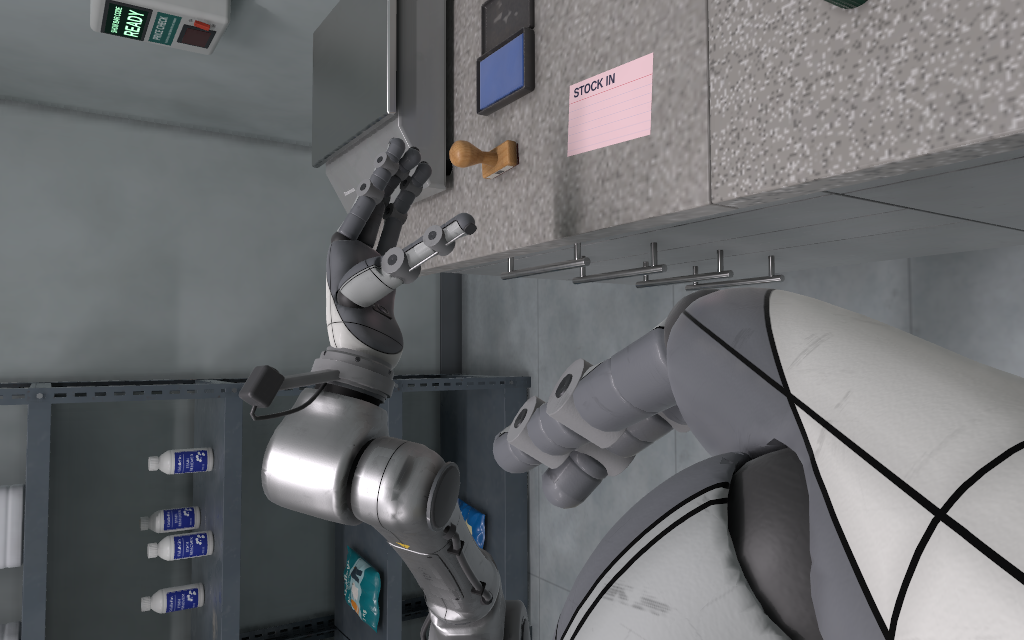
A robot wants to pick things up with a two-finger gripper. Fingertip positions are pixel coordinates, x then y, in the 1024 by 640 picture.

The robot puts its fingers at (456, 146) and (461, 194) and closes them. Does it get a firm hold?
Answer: No

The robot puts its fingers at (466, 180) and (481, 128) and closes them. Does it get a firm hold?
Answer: Yes

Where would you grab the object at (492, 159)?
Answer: [[472, 137], [475, 177]]

